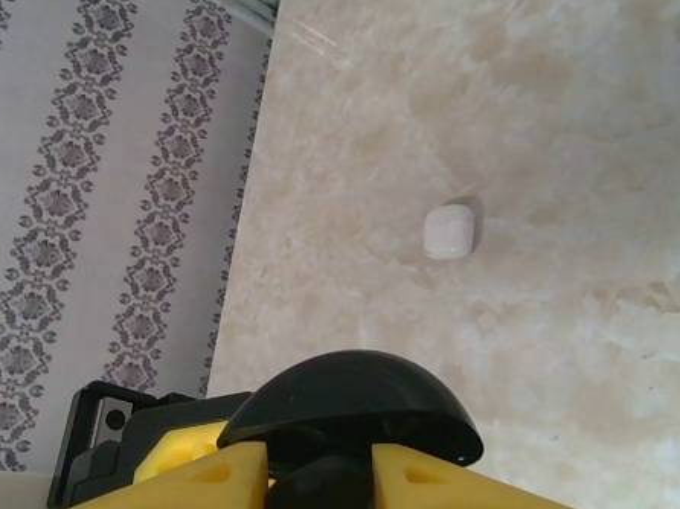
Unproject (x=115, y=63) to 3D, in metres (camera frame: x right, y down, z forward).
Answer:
(-0.280, -0.238, 0.731)

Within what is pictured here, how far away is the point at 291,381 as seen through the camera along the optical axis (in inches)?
4.04

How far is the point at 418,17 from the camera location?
2.017 ft

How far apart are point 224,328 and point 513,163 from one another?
1.324 feet

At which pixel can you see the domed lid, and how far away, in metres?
(356,401), 0.094 metres

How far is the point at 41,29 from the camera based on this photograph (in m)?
0.67

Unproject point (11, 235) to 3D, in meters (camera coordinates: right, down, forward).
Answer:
(-0.360, -0.021, 0.641)

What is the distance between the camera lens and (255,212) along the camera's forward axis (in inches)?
29.34

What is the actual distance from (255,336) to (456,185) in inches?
11.60

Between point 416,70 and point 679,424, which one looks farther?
point 416,70

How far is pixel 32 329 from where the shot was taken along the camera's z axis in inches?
25.68

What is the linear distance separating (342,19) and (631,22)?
0.36 meters

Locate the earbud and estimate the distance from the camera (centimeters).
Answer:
[449,232], 49.4 centimeters

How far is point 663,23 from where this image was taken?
1.403 feet

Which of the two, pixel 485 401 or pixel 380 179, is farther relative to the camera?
pixel 380 179

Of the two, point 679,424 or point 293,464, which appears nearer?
point 293,464

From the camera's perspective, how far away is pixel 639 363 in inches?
15.17

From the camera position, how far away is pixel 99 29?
0.72 metres

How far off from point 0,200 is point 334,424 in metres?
0.66
